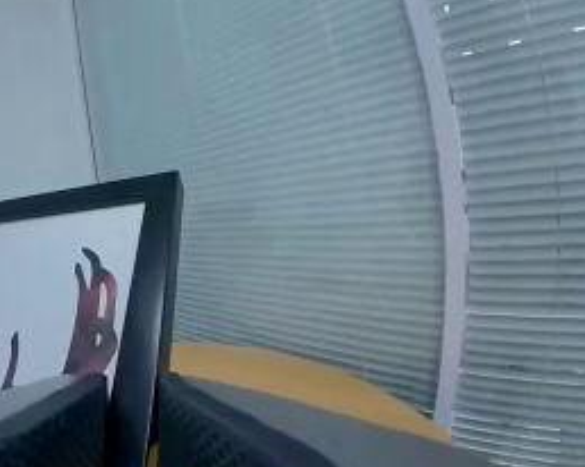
Can you estimate how far the surface at (441, 248) is from the surface at (354, 130)? Tell me briefly.
27.6 centimeters or so.
How far apart, point to point, are the surface at (232, 12) and the surface at (166, 132)? Tell me briefly.
Straight line: 40.0 centimeters.
Compute the depth of the surface at (441, 248) in camera coordinates. Tell me briefly.
Roughly 69.3 centimeters.
Which is farther from the spot the photo was taken from, the surface at (354, 130) or the surface at (64, 51)? Answer in a sentence.
The surface at (64, 51) is further.
Tell me the distance from the viewpoint to the surface at (232, 12). Tell me briefly.
Roughly 77.9 centimeters.
depth from camera for the surface at (202, 73)
Tell me briefly.
86.1 centimeters.
What depth does the camera see the surface at (166, 132) at? Tell me briefly.
96.7 centimeters or so.
How far from the camera would you say the surface at (284, 114) is? Tell me briefly.
Close to 78.4 centimeters.
